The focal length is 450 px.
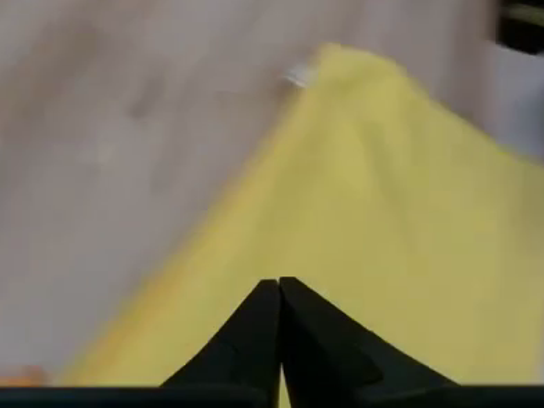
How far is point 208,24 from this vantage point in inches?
11.58

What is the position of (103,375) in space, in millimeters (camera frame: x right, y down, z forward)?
(-70, 71, 176)

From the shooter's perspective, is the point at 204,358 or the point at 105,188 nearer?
the point at 204,358

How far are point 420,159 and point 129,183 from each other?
0.184 meters

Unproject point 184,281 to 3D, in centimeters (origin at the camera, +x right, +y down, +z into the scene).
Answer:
(-4.2, 3.7, 21.0)

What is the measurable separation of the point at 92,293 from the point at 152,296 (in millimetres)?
27

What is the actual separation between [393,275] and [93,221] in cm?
16.1

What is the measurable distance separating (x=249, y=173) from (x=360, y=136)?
0.273ft

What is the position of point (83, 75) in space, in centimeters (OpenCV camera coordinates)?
(-10.5, -7.2, 24.4)

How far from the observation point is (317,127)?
28.3cm

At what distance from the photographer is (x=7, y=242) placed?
190 millimetres

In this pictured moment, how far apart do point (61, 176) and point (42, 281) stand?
0.054 metres

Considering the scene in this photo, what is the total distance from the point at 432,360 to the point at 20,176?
0.741 ft

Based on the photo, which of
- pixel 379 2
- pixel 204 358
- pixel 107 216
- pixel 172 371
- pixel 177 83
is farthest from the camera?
pixel 379 2

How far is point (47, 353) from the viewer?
0.174m

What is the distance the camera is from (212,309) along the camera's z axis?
208 millimetres

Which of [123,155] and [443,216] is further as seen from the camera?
[443,216]

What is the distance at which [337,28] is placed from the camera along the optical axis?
335mm

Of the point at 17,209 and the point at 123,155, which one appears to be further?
the point at 123,155

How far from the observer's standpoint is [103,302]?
193 millimetres

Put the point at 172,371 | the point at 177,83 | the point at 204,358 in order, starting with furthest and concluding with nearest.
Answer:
the point at 177,83, the point at 172,371, the point at 204,358

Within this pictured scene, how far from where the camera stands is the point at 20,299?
181 mm

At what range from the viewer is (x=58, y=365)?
0.174m
